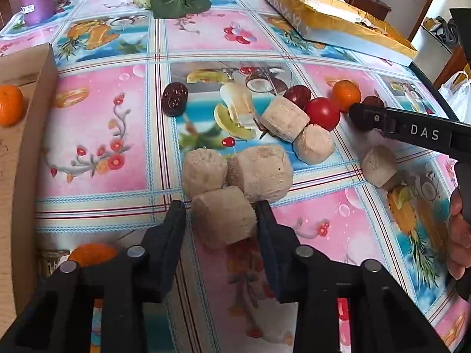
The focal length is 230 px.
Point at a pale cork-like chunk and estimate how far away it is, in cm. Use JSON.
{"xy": [223, 217], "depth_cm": 10.5}
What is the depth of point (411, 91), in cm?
27.9
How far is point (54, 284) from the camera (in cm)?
5.1
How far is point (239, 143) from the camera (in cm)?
16.4
